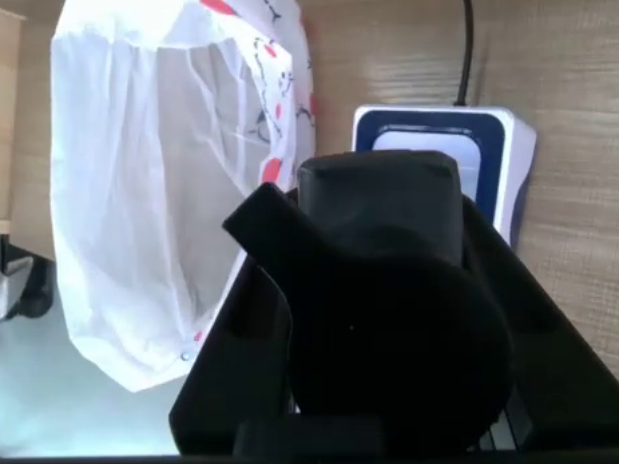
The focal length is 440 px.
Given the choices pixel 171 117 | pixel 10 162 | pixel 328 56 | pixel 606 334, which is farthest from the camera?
pixel 10 162

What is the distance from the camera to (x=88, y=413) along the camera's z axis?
1930mm

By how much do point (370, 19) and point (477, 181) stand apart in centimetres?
18.3

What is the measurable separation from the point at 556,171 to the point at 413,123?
0.311ft

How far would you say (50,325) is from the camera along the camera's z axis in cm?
215.2

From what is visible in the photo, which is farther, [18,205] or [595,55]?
[18,205]

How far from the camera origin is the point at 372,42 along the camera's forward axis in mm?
332

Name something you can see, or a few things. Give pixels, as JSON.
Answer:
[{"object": "grey box", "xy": [381, 189]}]

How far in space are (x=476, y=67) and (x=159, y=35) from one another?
0.278m

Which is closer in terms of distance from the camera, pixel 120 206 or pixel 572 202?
pixel 572 202

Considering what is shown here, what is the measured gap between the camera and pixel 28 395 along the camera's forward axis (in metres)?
2.239

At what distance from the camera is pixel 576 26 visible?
250 millimetres

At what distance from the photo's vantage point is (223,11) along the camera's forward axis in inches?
11.19

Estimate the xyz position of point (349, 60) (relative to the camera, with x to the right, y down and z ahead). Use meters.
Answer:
(0.032, -0.135, 0.344)

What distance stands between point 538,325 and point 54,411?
2.489m

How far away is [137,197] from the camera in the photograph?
1.383 feet

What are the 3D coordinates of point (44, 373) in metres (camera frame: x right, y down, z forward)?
(-1.259, 0.677, 2.155)

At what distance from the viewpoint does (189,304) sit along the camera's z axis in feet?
1.419
